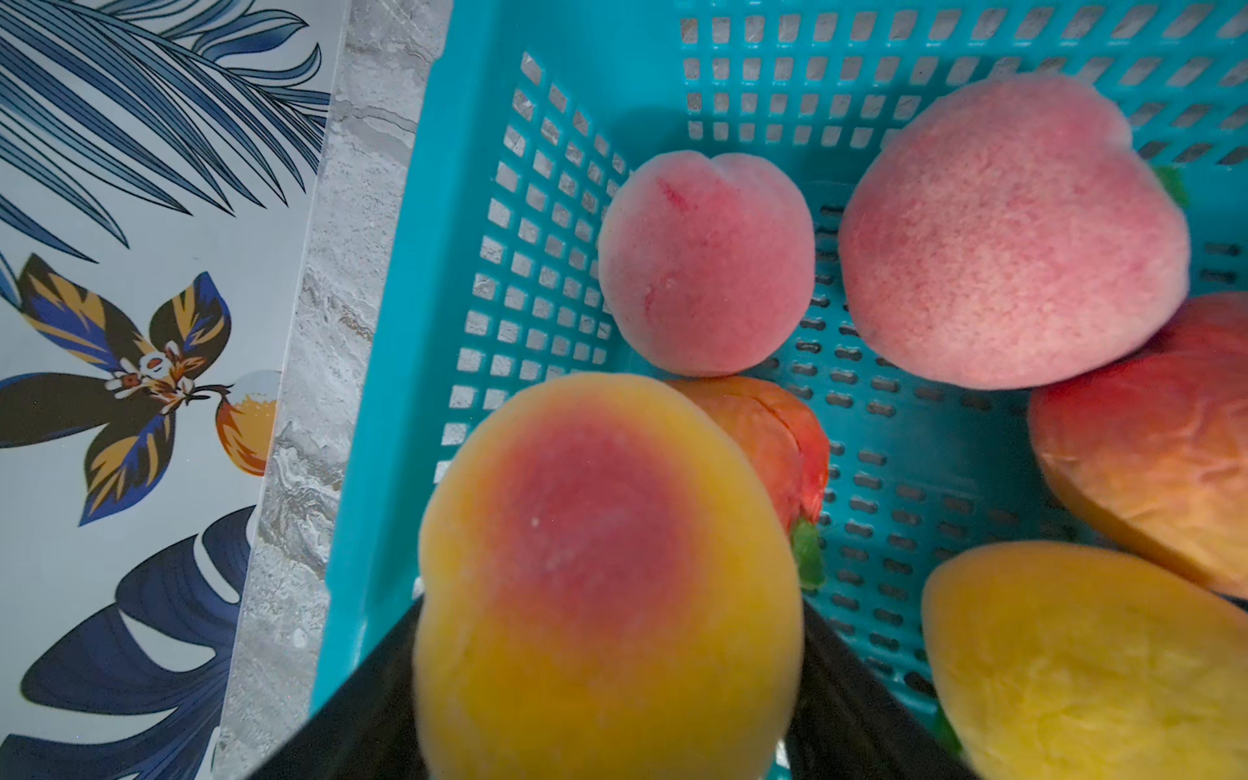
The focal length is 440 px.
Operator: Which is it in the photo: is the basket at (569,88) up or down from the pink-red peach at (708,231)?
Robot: up
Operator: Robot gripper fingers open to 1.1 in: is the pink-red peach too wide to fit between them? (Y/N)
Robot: Y
